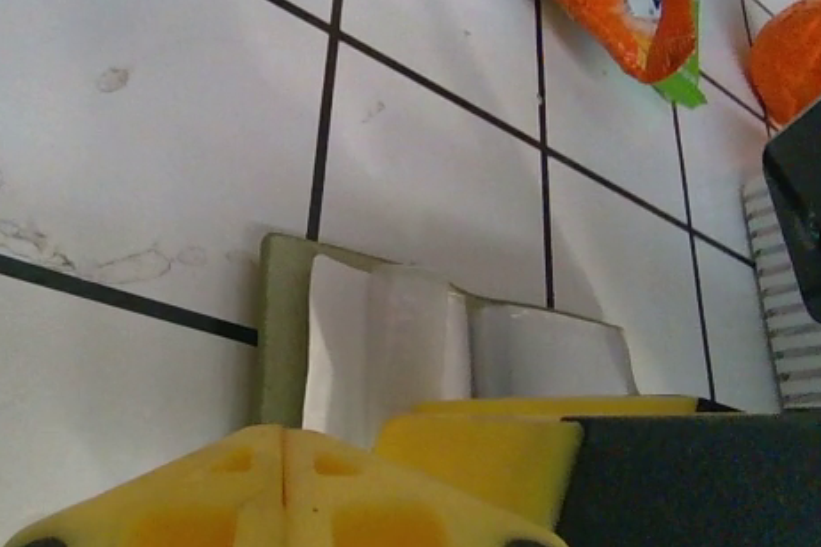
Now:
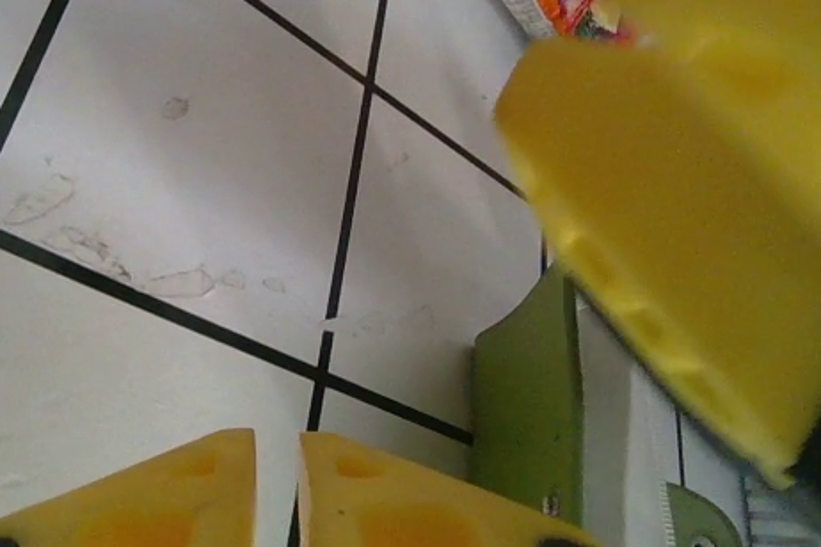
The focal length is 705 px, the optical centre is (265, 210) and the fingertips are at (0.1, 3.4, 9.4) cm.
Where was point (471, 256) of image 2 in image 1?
[463, 204]
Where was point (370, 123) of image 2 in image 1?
[338, 74]
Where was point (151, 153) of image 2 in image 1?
[89, 131]
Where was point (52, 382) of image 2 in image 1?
out of view
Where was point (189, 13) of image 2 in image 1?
out of view
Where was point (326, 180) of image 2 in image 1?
[292, 140]
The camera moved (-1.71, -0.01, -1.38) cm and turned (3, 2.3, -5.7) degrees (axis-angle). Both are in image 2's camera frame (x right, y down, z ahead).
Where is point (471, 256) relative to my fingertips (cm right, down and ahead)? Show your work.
Match in image 1: (463, 204)
Lens distortion: small
Without the rotation = (463, 204) rotated by (-3, -2.3, 5.7) degrees = (431, 259)
Disparity in x = 431 - 471 = -40 px
Pixels from centre = 431 - 265 = 166 px
Depth = (focal length * move right - pixels from centre * move ahead) / disparity = (705 * (-1.71) - 166 * (-1.38)) / (-40) = (-1205.55 - (-229.08)) / (-40) = -976.47 / (-40) = 24.4 cm
Right of the camera = (x - centre x) * depth / focal length = (471 - 265) * 24.4 / 705 = 7.1 cm
Down from the camera = (y - centre y) * depth / focal length = (256 - 210) * 24.4 / 705 = 1.6 cm
Offset = (right, down, depth) - fingertips = (7.1, 1.6, 24.4) - (0.1, 3.4, 9.4) = (7.0, -1.8, 15.0) cm
Between the fingers? no
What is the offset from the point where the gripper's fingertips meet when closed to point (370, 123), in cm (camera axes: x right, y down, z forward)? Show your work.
Match in image 1: (338, 74)
Lens distortion: small
Without the rotation = (338, 74) rotated by (-3, -2.3, 5.7) degrees = (320, 119)
Disparity in x = 320 - 370 = -50 px
Pixels from centre = 320 - 265 = 55 px
Depth = (focal length * move right - pixels from centre * move ahead) / disparity = (705 * (-1.71) - 55 * (-1.38)) / (-50) = (-1205.55 - (-75.9)) / (-50) = -1129.65 / (-50) = 22.6 cm
Right of the camera = (x - centre x) * depth / focal length = (370 - 265) * 22.6 / 705 = 3.4 cm
Down from the camera = (y - centre y) * depth / focal length = (123 - 210) * 22.6 / 705 = -2.8 cm
Offset = (right, down, depth) - fingertips = (3.4, -2.8, 22.6) - (0.1, 3.4, 9.4) = (3.3, -6.2, 13.2) cm
Between the fingers? no
